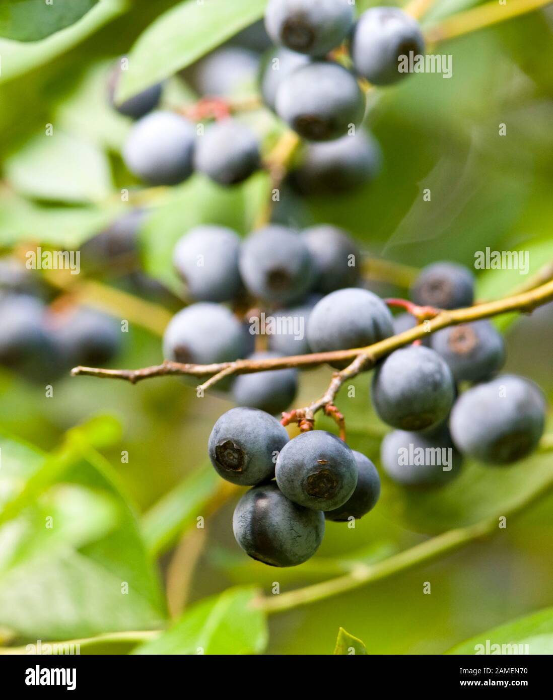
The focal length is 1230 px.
1. What width must the gripper clear to close on the blueberry near column 276, row 528 (cm)? Digits only.
1.1
2. What depth does the camera see the ripe blueberry near column 499, row 420 at (cm)? Digits only.
18.7
3. Can you estimate how wide the ripe blueberry near column 499, row 420 actually is (cm)? Digits only.
1.3
4. Find the depth of the green leaf near column 216, row 628. Report lengths in cm. Digits only.
20.2
